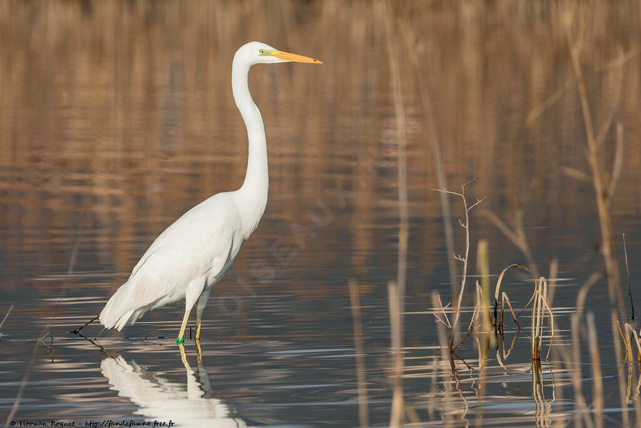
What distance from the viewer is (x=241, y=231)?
17062mm

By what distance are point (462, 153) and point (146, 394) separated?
19273mm

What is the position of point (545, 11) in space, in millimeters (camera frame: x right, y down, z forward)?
(6478, -5820, 65437)

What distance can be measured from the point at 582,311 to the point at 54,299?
433 centimetres

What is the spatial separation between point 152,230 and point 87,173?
7501mm

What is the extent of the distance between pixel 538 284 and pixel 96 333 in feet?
11.6

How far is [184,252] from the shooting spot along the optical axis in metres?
16.2

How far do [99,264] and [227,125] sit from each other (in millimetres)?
18501

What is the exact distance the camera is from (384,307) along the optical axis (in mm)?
16922

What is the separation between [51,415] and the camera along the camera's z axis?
12.0 m

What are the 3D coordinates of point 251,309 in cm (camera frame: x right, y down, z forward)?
(-52, 73, 1736)

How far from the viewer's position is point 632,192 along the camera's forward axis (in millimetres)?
26109

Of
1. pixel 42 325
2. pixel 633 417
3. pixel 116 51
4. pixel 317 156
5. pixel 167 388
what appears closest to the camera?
pixel 633 417

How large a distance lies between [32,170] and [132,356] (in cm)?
1672

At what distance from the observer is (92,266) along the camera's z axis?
20578 millimetres

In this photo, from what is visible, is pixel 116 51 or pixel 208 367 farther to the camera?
pixel 116 51

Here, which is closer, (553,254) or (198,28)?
(553,254)

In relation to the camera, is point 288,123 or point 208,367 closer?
point 208,367

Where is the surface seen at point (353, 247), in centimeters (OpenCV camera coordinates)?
(31, 32, 2178)

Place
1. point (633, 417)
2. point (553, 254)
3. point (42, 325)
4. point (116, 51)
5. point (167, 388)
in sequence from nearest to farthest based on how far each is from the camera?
point (633, 417), point (167, 388), point (42, 325), point (553, 254), point (116, 51)

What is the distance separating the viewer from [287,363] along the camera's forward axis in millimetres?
14086

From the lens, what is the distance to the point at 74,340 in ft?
51.8

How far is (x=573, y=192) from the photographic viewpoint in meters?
26.9
